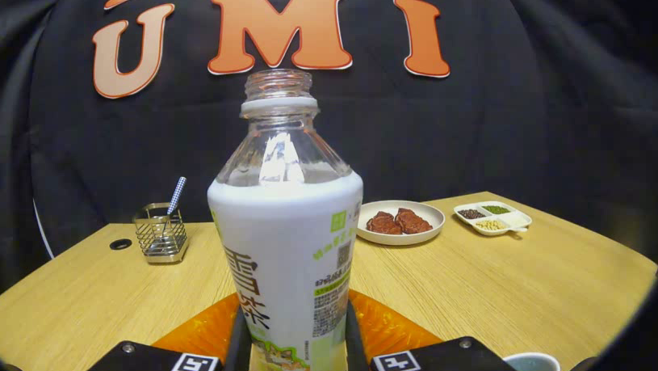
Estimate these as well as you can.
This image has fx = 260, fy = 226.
> Tell me the distance from the viewpoint to the small divided dish. Give it in cm. No need to be exact.
47 cm
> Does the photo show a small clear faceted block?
no
> For the log: distance between the wooden table located at 500,291 and point 495,121? Give it in cm. No need to be exact.
65 cm
